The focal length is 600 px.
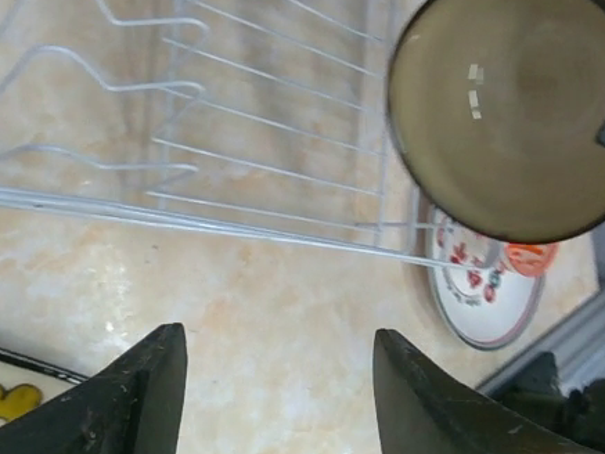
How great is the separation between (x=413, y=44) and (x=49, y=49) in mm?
196

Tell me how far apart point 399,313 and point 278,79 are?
0.223 meters

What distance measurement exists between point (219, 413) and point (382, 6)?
355 mm

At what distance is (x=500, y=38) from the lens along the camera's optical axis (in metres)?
0.283

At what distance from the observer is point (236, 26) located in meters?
0.417

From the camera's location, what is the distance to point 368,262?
498 mm

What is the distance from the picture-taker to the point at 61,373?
0.308 metres

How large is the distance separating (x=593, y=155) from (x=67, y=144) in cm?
27.0

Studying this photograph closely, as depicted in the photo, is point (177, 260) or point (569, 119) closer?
point (569, 119)

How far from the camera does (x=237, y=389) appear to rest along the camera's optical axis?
1.333 ft

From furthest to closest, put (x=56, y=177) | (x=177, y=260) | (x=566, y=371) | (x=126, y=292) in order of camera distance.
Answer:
1. (x=566, y=371)
2. (x=177, y=260)
3. (x=126, y=292)
4. (x=56, y=177)

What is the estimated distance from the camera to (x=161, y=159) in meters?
0.375

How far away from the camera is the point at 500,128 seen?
0.977 ft

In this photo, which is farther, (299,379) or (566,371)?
(566,371)

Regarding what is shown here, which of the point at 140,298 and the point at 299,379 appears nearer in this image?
the point at 140,298

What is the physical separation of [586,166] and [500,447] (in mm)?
231

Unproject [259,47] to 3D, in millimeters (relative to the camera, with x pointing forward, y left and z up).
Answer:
(429, 31, 126)

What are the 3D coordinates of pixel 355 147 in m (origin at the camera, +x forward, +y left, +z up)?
(0.488, -0.041, 0.063)

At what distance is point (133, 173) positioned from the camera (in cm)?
36.2

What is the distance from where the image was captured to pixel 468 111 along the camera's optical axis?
30.4 cm

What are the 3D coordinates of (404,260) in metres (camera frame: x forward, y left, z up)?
(0.526, -0.088, -0.030)

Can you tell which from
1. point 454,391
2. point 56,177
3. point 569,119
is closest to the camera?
point 454,391

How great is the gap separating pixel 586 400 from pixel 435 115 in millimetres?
362
